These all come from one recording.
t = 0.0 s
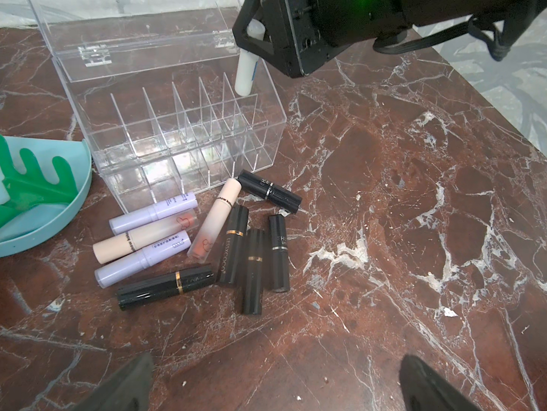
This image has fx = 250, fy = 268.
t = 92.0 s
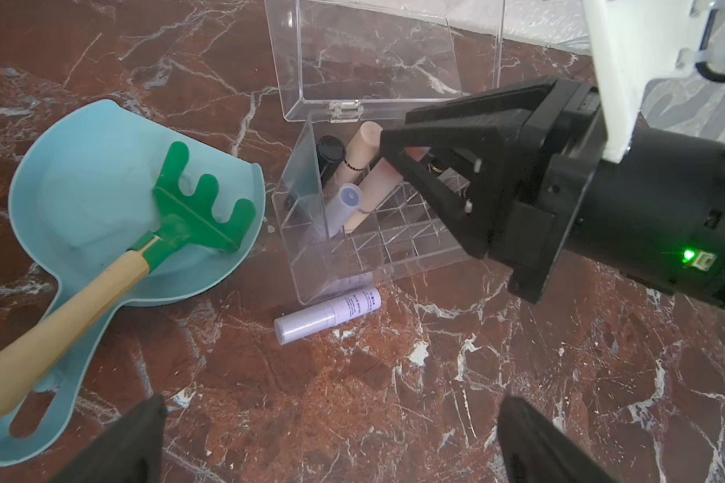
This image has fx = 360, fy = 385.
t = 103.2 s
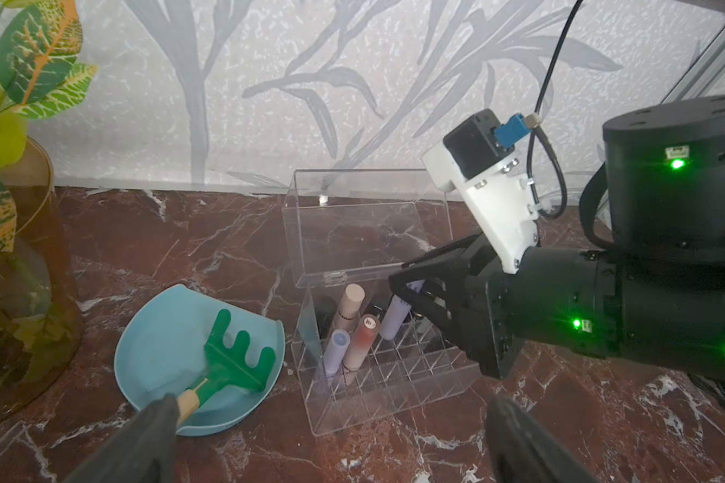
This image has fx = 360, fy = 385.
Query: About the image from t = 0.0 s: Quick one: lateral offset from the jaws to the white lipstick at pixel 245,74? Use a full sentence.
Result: To line the gripper up with the white lipstick at pixel 245,74, it needs to move 2.8cm left.
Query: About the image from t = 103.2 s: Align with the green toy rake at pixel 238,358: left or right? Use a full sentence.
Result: Relative to my fingers, the green toy rake at pixel 238,358 is on my left.
